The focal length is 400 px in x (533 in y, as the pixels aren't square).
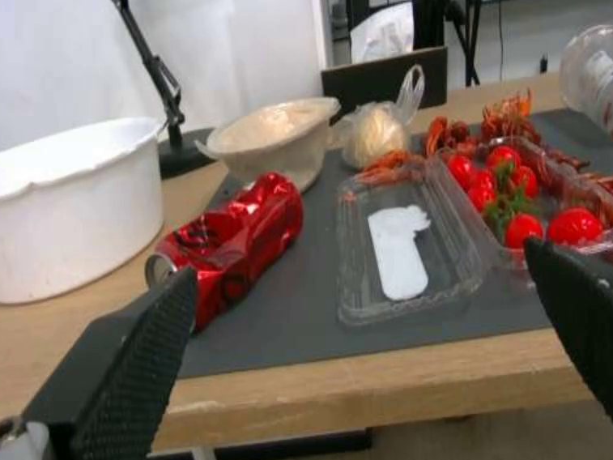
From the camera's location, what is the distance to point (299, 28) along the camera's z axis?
0.76 metres

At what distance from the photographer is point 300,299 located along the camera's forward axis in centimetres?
32.2

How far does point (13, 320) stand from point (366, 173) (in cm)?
38.0

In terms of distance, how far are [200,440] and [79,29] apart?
78.9 centimetres

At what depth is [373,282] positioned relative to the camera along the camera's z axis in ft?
1.02

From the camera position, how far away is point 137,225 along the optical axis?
1.453 feet

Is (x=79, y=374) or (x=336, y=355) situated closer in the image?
(x=79, y=374)

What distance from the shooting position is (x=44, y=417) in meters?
0.07

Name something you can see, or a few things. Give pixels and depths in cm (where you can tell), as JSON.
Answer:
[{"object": "knotted clear bag", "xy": [374, 133]}, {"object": "beige bowl", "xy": [276, 138]}, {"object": "crushed red can", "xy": [232, 237], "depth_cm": 33.1}]

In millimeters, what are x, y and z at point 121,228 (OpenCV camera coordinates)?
(-196, -1, 426)

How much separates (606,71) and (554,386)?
34.3cm

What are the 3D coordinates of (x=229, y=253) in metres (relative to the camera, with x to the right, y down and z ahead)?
(-0.060, 0.014, 0.313)

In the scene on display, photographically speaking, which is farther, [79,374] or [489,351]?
[489,351]

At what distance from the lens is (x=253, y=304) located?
32.9cm

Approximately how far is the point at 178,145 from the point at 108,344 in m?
0.67

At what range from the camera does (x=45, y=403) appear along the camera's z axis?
0.07 meters

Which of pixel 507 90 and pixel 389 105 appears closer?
pixel 389 105

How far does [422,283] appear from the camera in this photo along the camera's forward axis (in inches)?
11.48
